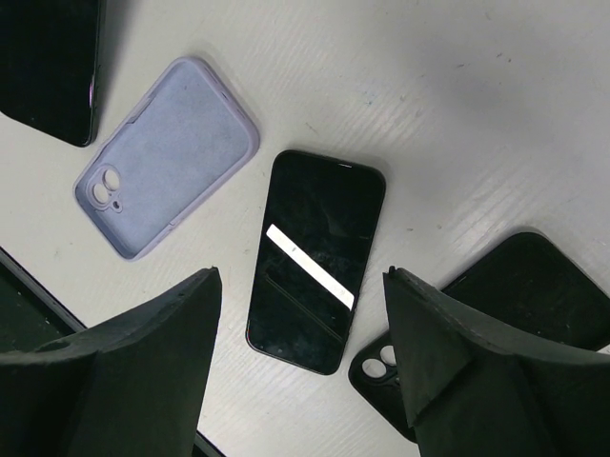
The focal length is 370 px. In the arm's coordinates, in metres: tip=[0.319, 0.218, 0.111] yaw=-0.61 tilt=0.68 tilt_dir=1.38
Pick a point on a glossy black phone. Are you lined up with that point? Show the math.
Glossy black phone: at (50, 47)
Where the gripper would land if it went straight down: (347, 225)
Error right in the picture ≈ -0.204 m
Error up in the picture ≈ 0.110 m
Picture right, in the arm's axes = (cos(yaw), sin(yaw)) = (cos(-0.61), sin(-0.61)) = (0.820, -0.573)
Picture up, in the arm's axes = (-sin(yaw), cos(yaw)) = (0.573, 0.820)
Move = error right * picture right + error up * picture up = -0.204 * (0.820, -0.573) + 0.110 * (0.573, 0.820) = (-0.104, 0.207) m
Target = tip + move = (0.319, 0.218) + (-0.104, 0.207) = (0.215, 0.425) m
Length of the move = sqrt((-0.104)^2 + 0.207^2) = 0.232 m
Lined up (within 0.02 m)? 0.232 >= 0.02, so no
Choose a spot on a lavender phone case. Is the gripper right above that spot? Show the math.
Lavender phone case: at (187, 137)
Where the gripper would land if it went straight down: (347, 225)
Error right in the picture ≈ -0.112 m
Error up in the picture ≈ 0.051 m
Picture right, in the arm's axes = (cos(yaw), sin(yaw)) = (cos(-0.61), sin(-0.61)) = (0.820, -0.573)
Picture up, in the arm's axes = (-sin(yaw), cos(yaw)) = (0.573, 0.820)
Move = error right * picture right + error up * picture up = -0.112 * (0.820, -0.573) + 0.051 * (0.573, 0.820) = (-0.063, 0.106) m
Target = tip + move = (0.319, 0.218) + (-0.063, 0.106) = (0.256, 0.324) m
Length of the move = sqrt((-0.063)^2 + 0.106^2) = 0.123 m
Lined up (within 0.02 m)? 0.123 >= 0.02, so no
